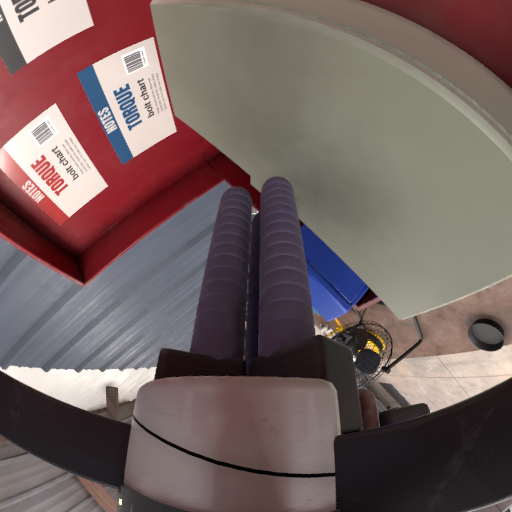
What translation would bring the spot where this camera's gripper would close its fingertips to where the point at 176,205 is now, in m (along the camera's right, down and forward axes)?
(-0.154, -0.064, 0.316)

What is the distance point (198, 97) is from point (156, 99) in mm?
223

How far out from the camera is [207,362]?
63 millimetres

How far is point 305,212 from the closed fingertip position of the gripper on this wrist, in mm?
32

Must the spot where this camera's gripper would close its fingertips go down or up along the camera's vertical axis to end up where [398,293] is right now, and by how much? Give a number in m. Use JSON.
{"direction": "down", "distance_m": 0.053}

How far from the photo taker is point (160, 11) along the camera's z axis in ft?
0.333

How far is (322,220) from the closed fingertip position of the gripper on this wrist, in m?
0.039

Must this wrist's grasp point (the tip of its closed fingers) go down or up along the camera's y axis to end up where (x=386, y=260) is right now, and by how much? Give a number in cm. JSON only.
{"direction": "down", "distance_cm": 3.5}

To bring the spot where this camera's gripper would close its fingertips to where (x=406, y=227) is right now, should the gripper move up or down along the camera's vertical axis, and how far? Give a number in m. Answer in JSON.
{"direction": "down", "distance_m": 0.020}

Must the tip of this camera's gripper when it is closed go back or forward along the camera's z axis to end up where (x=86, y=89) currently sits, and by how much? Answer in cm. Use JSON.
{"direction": "forward", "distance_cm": 7.6}

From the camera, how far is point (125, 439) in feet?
0.132

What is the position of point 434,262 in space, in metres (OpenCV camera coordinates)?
(0.078, 0.003, 0.089)

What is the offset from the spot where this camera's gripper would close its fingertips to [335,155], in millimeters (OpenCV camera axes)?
(33, -12, -37)

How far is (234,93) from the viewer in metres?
0.121

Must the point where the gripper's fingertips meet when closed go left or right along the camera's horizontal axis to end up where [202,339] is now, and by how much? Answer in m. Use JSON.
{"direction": "left", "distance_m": 0.018}

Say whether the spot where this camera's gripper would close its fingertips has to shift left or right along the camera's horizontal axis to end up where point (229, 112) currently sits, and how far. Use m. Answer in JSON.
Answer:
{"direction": "left", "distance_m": 0.019}

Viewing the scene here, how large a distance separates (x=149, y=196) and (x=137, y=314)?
2.334 ft

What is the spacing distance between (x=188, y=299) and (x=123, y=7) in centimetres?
123.4

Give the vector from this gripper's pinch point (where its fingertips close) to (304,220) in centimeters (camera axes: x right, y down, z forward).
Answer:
(2.9, 0.9, 2.1)

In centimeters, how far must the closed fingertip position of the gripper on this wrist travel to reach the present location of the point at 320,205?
3.4
